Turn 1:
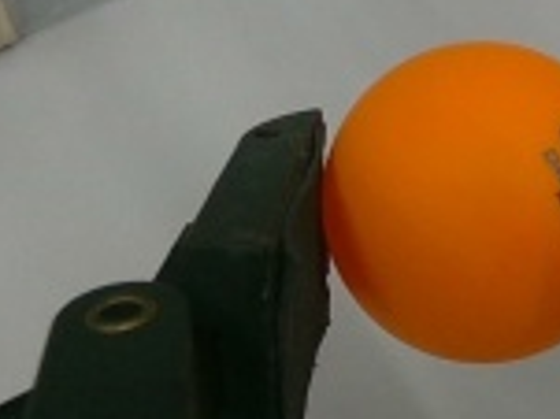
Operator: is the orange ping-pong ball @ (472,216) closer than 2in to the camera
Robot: No
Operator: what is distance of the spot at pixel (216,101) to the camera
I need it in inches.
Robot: The estimated depth of the spot at pixel (216,101) from the camera is 7.3in.
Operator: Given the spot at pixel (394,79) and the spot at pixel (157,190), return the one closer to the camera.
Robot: Comparing the spot at pixel (394,79) with the spot at pixel (157,190), the nearer to the camera is the spot at pixel (394,79).
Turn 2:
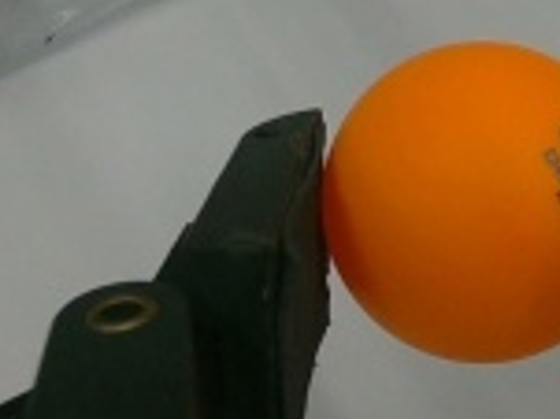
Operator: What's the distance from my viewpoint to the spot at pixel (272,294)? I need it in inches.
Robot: In camera coordinates, the spot at pixel (272,294) has a depth of 2.7in.
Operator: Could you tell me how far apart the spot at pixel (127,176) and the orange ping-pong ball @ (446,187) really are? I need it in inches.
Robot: A straight line from the spot at pixel (127,176) to the orange ping-pong ball @ (446,187) would be 5.6in long.
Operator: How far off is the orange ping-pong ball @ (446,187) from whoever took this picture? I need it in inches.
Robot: From where the picture was taken, the orange ping-pong ball @ (446,187) is about 2.8in away.
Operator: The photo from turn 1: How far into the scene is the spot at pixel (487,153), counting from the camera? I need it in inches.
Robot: In camera coordinates, the spot at pixel (487,153) has a depth of 2.8in.
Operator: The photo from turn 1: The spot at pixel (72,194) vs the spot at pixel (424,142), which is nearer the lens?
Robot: In the comparison between the spot at pixel (72,194) and the spot at pixel (424,142), the closer to the camera is the spot at pixel (424,142).
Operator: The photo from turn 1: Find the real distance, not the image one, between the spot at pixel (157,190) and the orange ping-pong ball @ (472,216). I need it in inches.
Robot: The distance from the spot at pixel (157,190) to the orange ping-pong ball @ (472,216) is 4.6in.
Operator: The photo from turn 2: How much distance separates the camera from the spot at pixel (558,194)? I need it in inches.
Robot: The spot at pixel (558,194) lies at roughly 2.7in from the camera.
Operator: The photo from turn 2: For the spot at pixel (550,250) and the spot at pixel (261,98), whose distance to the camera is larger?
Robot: Between the spot at pixel (550,250) and the spot at pixel (261,98), the more distant from the lens is the spot at pixel (261,98).
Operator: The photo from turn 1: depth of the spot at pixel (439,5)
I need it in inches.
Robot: From the lens, the spot at pixel (439,5) is about 7.6in away.
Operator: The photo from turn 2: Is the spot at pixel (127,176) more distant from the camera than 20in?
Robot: No
